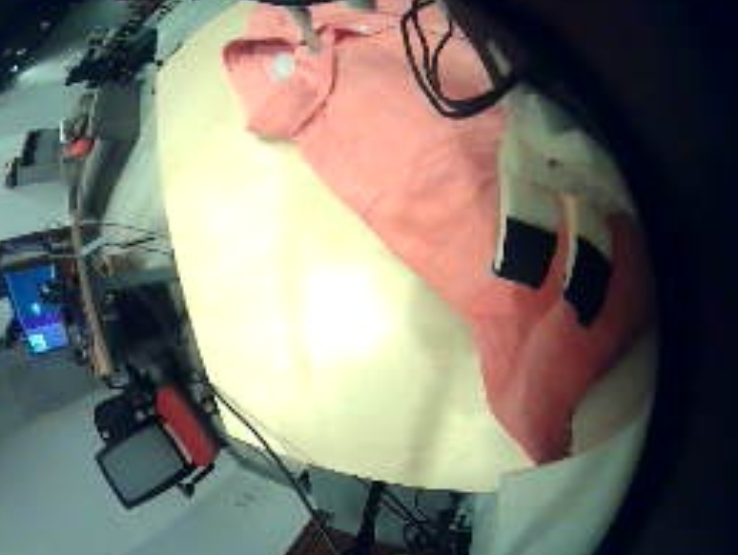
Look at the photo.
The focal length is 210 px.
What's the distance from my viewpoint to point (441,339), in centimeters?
16.3 cm.

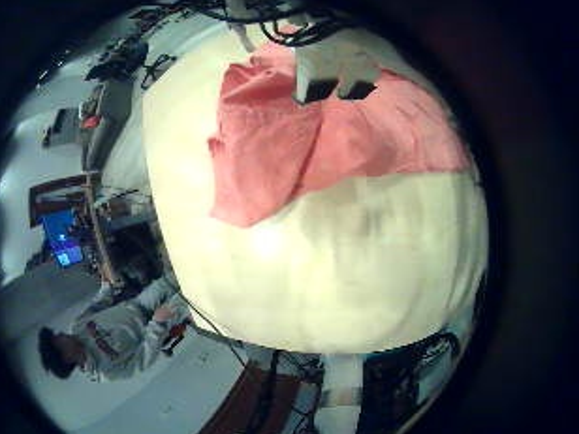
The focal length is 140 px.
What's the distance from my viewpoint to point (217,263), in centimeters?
23.2 cm.

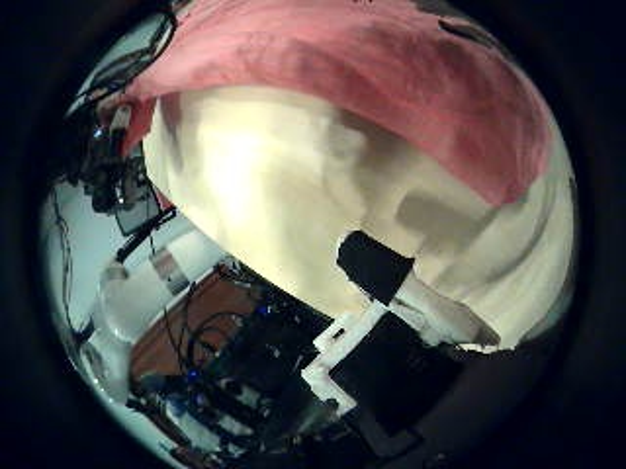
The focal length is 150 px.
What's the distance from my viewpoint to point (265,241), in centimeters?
16.8 cm.

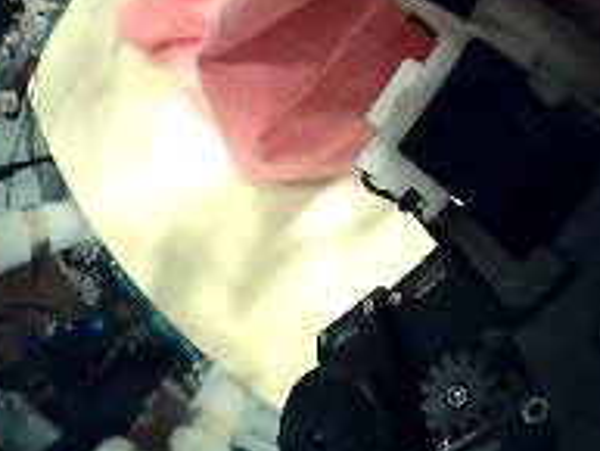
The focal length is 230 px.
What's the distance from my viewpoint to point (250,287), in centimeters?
32.5 cm.

